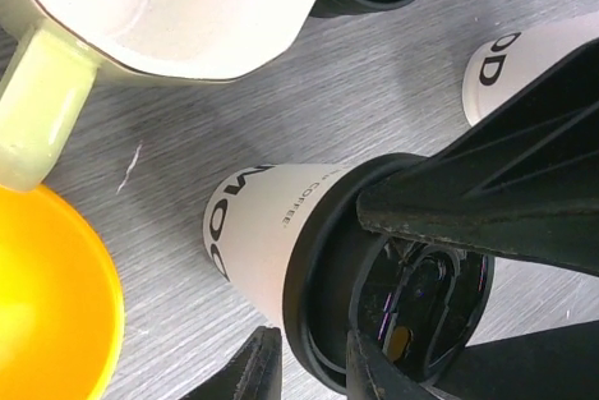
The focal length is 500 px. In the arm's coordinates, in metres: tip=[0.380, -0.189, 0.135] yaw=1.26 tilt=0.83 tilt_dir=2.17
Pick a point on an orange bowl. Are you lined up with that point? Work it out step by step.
Orange bowl: pixel (19, 297)
Spot straight below the gripper: (292, 325)
Offset right in the picture ≈ -0.070 m
Offset up in the picture ≈ 0.001 m
Picture right, in the arm's axes = (cos(yaw), sin(yaw)) = (cos(1.26), sin(1.26)) = (0.306, 0.952)
Picture up, in the arm's axes = (-sin(yaw), cos(yaw)) = (-0.952, 0.306)
Move = offset right * picture right + offset up * picture up = -0.070 * (0.306, 0.952) + 0.001 * (-0.952, 0.306) = (-0.022, -0.066) m
New position = tip + move = (0.380, -0.189) + (-0.022, -0.066) = (0.358, -0.255) m
Distance to move = sqrt((-0.022)^2 + (-0.066)^2) = 0.070 m
Lined up (within 0.02 m)? 0.070 >= 0.02, so no
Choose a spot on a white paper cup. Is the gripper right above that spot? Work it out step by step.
White paper cup: pixel (514, 60)
Spot straight below the gripper: (292, 325)
Offset right in the picture ≈ 0.193 m
Offset up in the picture ≈ 0.103 m
Picture right, in the arm's axes = (cos(yaw), sin(yaw)) = (cos(1.26), sin(1.26)) = (0.306, 0.952)
Picture up, in the arm's axes = (-sin(yaw), cos(yaw)) = (-0.952, 0.306)
Move = offset right * picture right + offset up * picture up = 0.193 * (0.306, 0.952) + 0.103 * (-0.952, 0.306) = (-0.039, 0.215) m
New position = tip + move = (0.380, -0.189) + (-0.039, 0.215) = (0.341, 0.026) m
Distance to move = sqrt((-0.039)^2 + 0.215^2) = 0.219 m
Lined up (within 0.02 m)? 0.219 >= 0.02, so no
